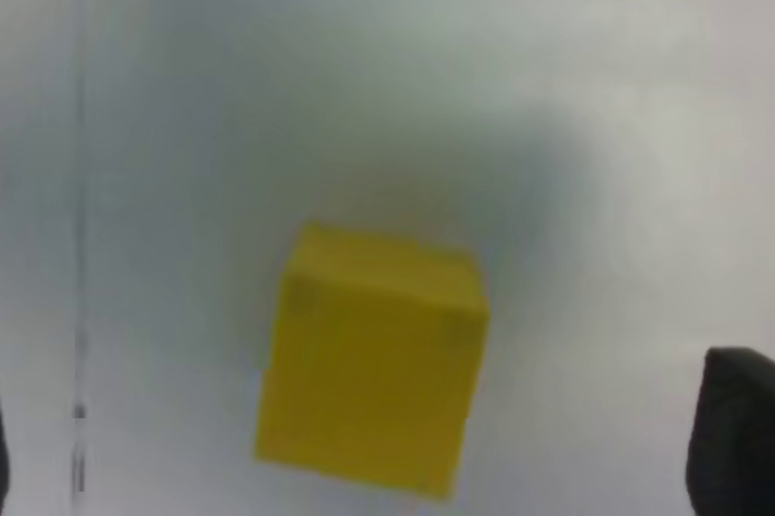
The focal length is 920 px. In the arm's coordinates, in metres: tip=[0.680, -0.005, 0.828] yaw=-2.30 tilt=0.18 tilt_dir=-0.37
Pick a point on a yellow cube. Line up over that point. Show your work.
Yellow cube: pixel (378, 336)
Where the gripper would land: (366, 195)
Error right in the picture: about 0.003 m
Error up in the picture: about -0.018 m
Picture right, in the arm's axes = (cos(yaw), sin(yaw)) = (cos(-2.30), sin(-2.30)) = (-0.666, -0.746)
Picture up, in the arm's axes = (-sin(yaw), cos(yaw)) = (0.746, -0.666)
Move = error right * picture right + error up * picture up = 0.003 * (-0.666, -0.746) + (-0.018) * (0.746, -0.666) = (-0.015, 0.010) m
New position = tip + move = (0.680, -0.005) + (-0.015, 0.010) = (0.665, 0.005) m
Distance to move = sqrt((-0.015)^2 + 0.010^2) = 0.018 m
Lined up already (within 0.02 m)? 0.018 < 0.02, so yes
